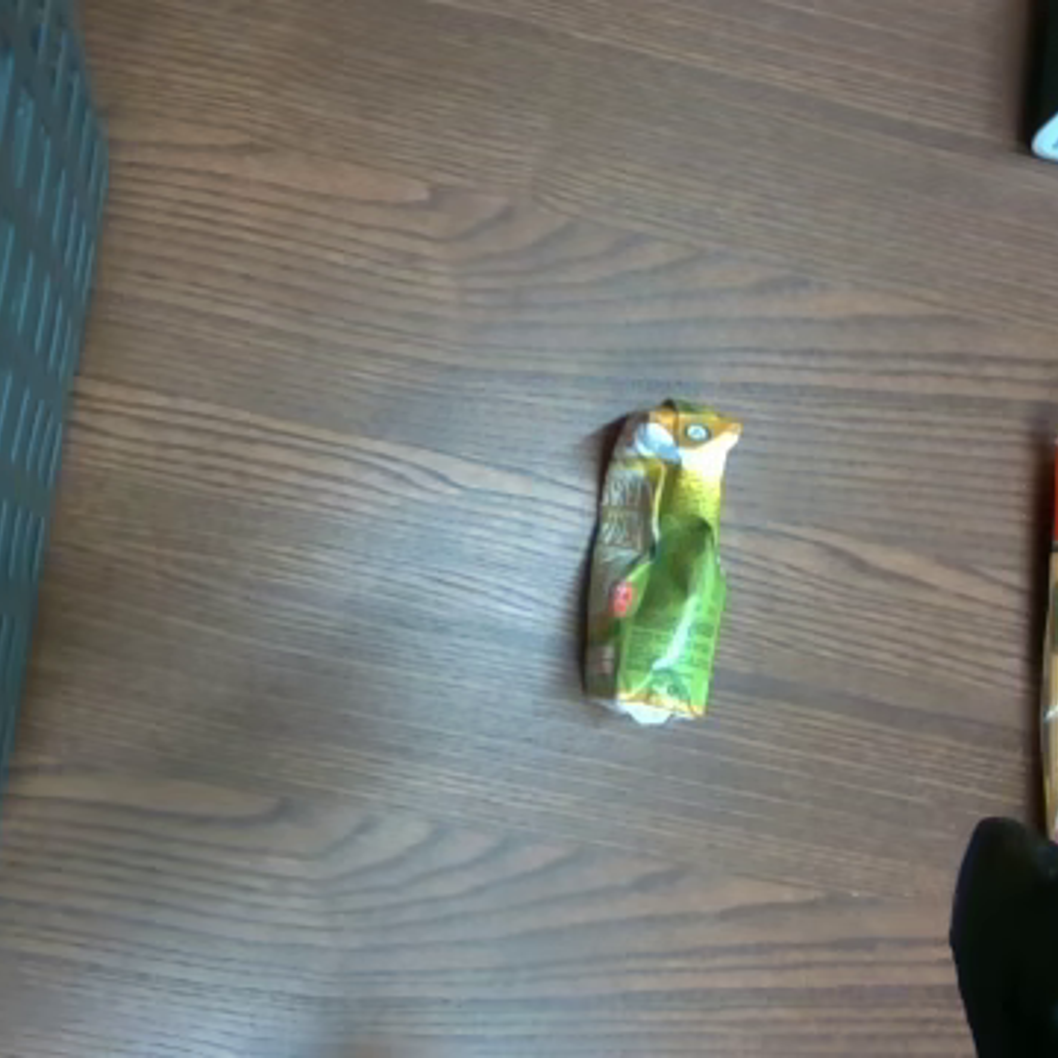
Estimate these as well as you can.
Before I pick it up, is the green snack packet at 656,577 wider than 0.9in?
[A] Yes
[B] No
A
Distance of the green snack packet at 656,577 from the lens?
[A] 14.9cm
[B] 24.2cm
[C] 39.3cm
C
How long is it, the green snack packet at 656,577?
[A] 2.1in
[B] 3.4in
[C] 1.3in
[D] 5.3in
D
